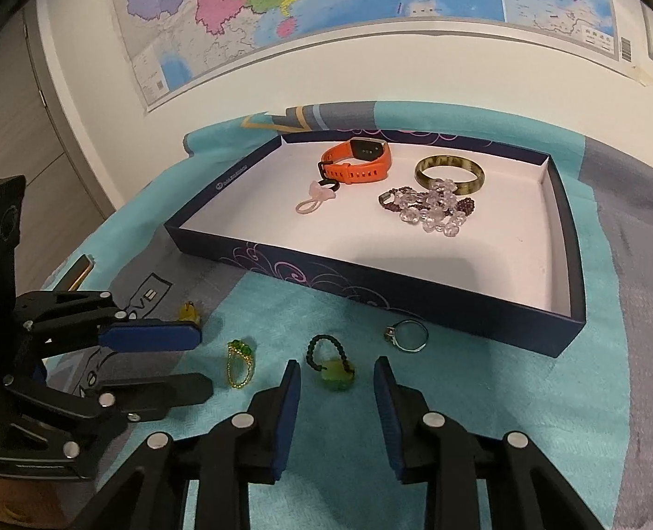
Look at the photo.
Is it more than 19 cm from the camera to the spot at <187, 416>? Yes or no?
no

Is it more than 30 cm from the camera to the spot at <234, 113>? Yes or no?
yes

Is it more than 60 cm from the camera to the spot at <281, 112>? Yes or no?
no

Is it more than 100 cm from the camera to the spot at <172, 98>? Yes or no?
no

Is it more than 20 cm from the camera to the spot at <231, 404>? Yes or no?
no

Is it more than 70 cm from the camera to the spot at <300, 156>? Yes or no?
no

